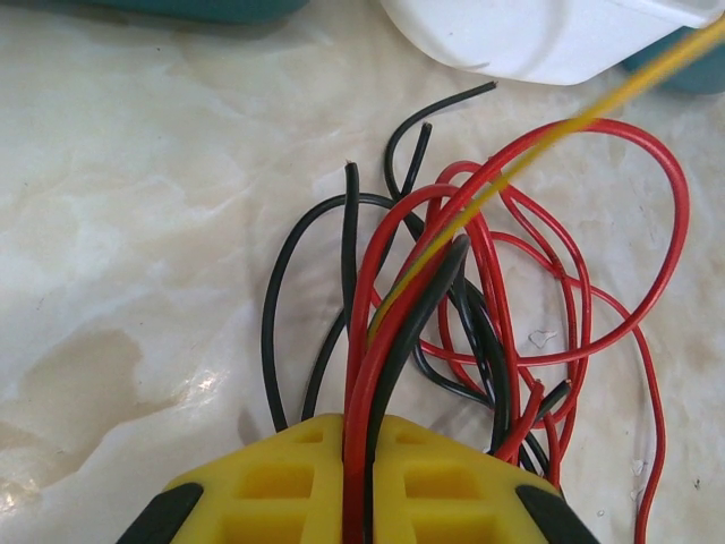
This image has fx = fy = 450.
[request] Nudging the white bin near (557, 42) so it sits nearer the image's vertical centre line means moving it which way, left or right?
[reply] Left
[request] In a left-right mirrored copy of this photo, which side shows the dark teal plastic tub near (704, 78), right or left?
[reply] Left
[request] If the white bin near (557, 42) is the target, which direction of camera turn would correct the aim, right or left?
[reply] Right
